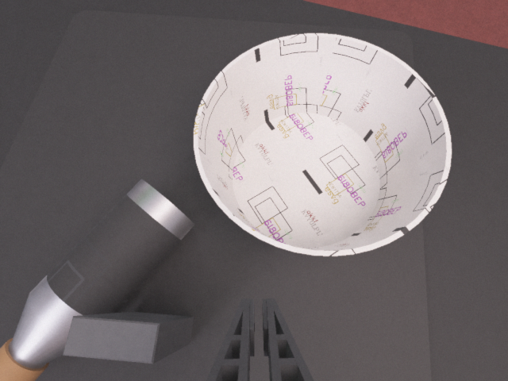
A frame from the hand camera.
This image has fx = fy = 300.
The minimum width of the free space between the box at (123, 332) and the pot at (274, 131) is 63 millimetres.
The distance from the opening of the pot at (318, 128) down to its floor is 71 millimetres.
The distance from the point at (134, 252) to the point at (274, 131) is 152 millimetres.
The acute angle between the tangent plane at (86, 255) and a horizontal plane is 10 degrees.
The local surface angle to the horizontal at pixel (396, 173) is 78 degrees.
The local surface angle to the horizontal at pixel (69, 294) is 13 degrees.
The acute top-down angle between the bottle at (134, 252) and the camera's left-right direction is 51 degrees.
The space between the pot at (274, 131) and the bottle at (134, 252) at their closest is 29 millimetres.
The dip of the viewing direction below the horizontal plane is 69 degrees.
